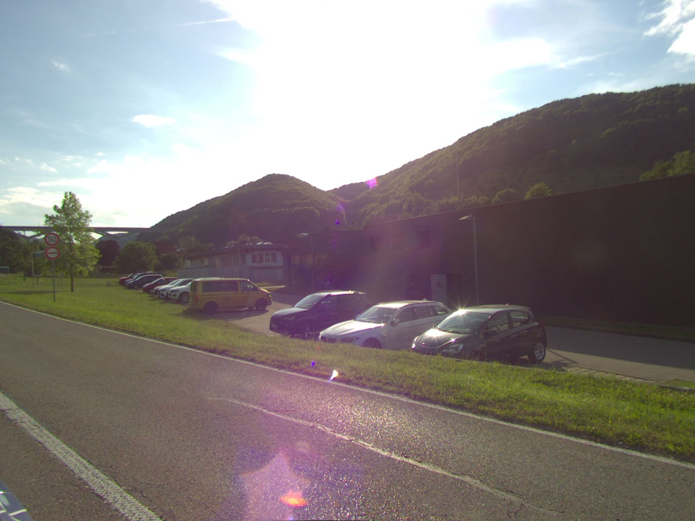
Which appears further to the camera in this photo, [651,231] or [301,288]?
[301,288]

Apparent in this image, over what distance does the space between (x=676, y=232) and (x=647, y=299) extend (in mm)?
2748

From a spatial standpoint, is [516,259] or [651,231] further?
[516,259]

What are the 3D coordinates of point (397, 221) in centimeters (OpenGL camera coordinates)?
(341, 264, -3016)

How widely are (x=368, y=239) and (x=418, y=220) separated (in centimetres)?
545

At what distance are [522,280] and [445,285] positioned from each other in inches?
201

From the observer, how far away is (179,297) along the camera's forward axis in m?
30.9

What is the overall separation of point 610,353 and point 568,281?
8577 millimetres

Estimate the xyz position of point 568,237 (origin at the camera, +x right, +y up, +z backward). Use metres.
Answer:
(10.16, 1.04, -20.52)

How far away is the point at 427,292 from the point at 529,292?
719cm

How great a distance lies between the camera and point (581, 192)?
19931mm

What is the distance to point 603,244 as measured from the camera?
19229mm

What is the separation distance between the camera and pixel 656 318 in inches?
700

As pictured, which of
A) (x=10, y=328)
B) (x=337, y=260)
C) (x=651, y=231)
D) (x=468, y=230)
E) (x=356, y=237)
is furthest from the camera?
(x=356, y=237)

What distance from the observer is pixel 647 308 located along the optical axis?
1807 centimetres

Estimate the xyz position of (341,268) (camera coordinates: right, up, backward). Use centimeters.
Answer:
(-46, -56, -3293)

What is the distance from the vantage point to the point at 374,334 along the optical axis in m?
11.9

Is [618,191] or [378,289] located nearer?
[618,191]

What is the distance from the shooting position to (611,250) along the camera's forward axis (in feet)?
62.4

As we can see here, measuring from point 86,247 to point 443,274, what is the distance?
92.4 ft

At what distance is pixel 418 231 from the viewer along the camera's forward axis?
93.9 ft

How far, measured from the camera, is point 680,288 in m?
17.1

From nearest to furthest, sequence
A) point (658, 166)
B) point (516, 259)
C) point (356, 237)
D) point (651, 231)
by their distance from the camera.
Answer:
point (651, 231) < point (516, 259) < point (356, 237) < point (658, 166)
